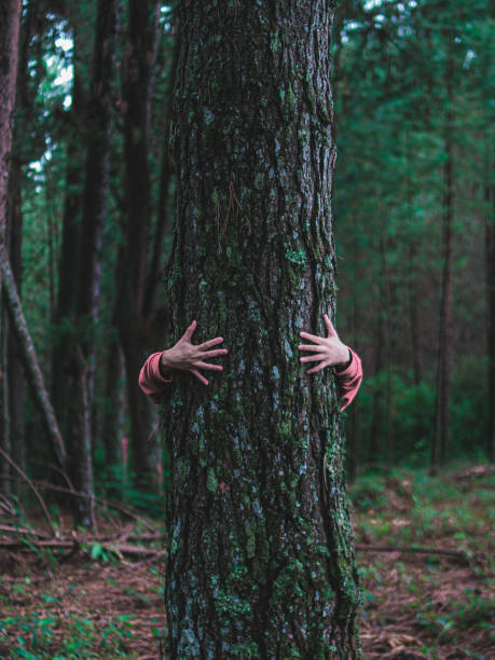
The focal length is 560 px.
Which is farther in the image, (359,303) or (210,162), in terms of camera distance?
(359,303)

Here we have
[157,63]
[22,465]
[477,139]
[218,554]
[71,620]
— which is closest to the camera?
[218,554]

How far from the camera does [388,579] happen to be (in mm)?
5035

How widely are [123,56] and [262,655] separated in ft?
23.5

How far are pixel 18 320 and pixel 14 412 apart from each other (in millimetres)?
6291

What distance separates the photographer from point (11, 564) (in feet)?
15.1

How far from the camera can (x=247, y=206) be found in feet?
7.77

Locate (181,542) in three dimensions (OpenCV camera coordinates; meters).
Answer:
(-0.28, 0.90, 2.35)

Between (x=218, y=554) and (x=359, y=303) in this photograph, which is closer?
(x=218, y=554)

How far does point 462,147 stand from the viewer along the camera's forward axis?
14.4 metres

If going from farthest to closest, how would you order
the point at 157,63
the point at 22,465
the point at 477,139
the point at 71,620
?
the point at 477,139, the point at 22,465, the point at 157,63, the point at 71,620

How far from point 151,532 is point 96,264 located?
3518 millimetres

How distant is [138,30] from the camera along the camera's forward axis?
7.39m

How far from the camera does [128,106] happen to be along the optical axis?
772 cm

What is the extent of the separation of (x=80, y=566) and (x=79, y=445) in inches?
65.4

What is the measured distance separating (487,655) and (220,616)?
7.14ft

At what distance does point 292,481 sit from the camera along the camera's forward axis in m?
2.29

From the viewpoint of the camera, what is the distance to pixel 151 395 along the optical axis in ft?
8.93

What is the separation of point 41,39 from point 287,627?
5.19 m

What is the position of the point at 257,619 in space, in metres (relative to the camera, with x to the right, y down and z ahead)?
(0.04, 1.15, 2.23)

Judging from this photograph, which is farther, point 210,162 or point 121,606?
point 121,606

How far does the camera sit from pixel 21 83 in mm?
6422

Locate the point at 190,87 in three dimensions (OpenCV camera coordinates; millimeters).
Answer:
(-253, -1073, 2477)
